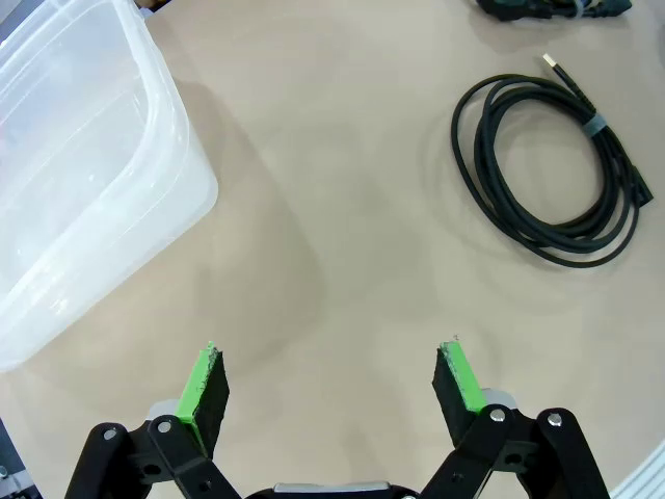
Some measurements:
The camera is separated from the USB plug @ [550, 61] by 23.2 cm.
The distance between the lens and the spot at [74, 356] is 26.1 cm.
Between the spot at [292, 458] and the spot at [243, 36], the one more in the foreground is the spot at [292, 458].
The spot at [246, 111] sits 26.7 cm from the camera.
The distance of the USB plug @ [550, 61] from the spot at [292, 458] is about 35.4 cm.
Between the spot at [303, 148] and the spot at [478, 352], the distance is 18.4 cm.
